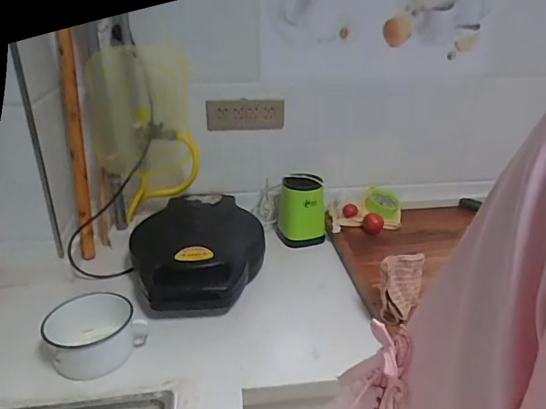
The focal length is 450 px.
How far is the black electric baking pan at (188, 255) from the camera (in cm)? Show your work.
Endpoints: (129, 250), (265, 250)
Real size ≈ 31.6 cm
Apparent size = 265 − 129 = 136 px
Distance from the camera = focal length × real size ÷ apparent size = 450 × 31.6 ÷ 136 = 104.6 cm
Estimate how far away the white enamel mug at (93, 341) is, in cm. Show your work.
Endpoints: (40, 333), (147, 333)
Real size ≈ 19.4 cm
Apparent size = 147 − 40 = 107 px
Distance from the camera = focal length × real size ÷ apparent size = 450 × 19.4 ÷ 107 = 81.6 cm
